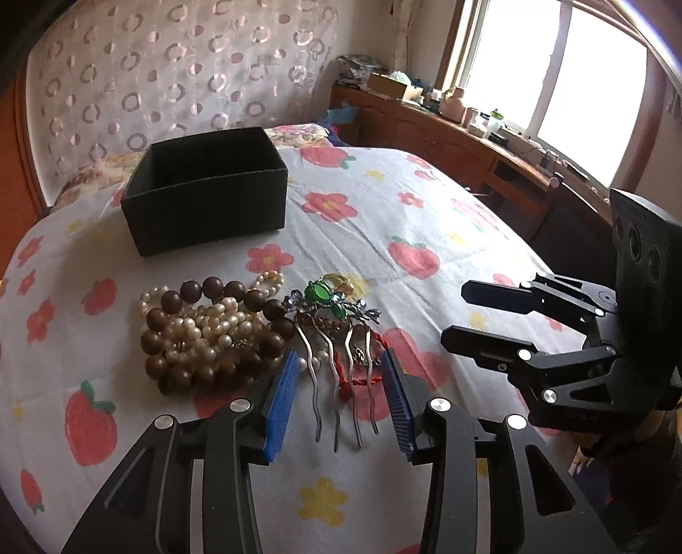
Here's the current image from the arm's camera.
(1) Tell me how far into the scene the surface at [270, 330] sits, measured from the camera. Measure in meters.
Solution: 0.136 meters.
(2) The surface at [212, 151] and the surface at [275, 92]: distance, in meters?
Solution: 1.898 meters.
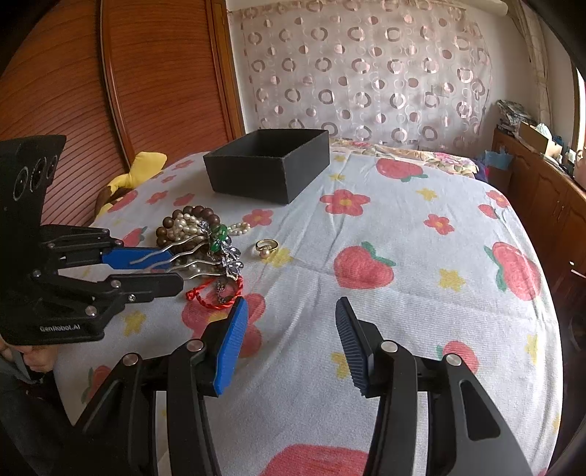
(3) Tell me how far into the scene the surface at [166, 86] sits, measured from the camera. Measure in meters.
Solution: 0.738 meters.
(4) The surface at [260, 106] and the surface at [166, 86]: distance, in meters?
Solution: 1.410 meters.
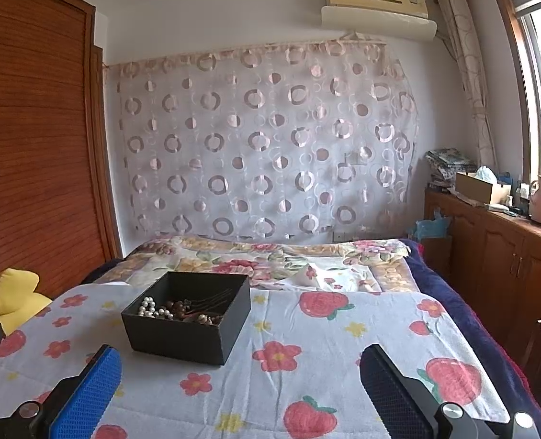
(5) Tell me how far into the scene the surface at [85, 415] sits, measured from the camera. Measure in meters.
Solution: 0.062 meters.
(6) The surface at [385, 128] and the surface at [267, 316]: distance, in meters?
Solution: 1.985 meters.
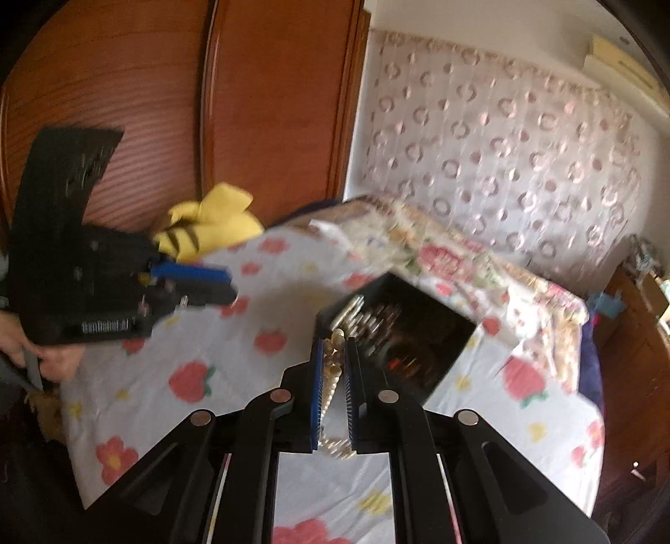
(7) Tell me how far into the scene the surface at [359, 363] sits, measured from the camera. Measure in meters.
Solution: 0.100 meters.
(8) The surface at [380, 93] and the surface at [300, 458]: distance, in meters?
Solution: 2.321 meters.
